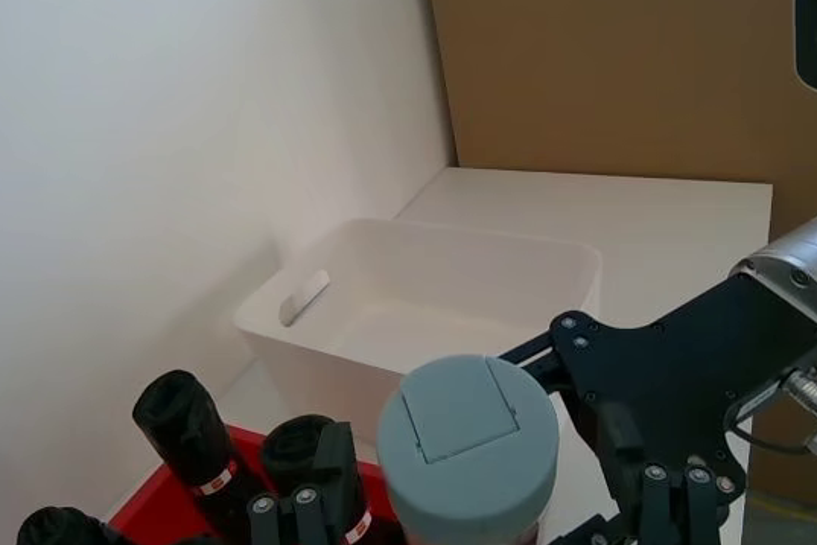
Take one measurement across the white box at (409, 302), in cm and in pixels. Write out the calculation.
Actual size ≈ 26.2 cm
Edge pixels: (276, 381), (522, 237)
Size in pixels = √((522 - 276)² + (381 - 237)²) = 285 px
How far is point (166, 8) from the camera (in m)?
0.526
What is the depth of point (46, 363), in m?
0.463
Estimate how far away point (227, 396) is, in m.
0.623
